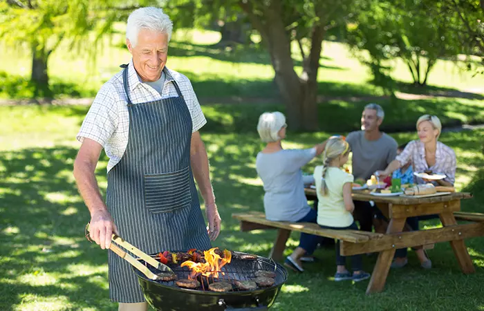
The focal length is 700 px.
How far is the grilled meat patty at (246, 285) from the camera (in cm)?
302.1
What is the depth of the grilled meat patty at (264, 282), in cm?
309.0
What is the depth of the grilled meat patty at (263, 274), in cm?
325.2
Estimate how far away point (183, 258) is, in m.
3.404
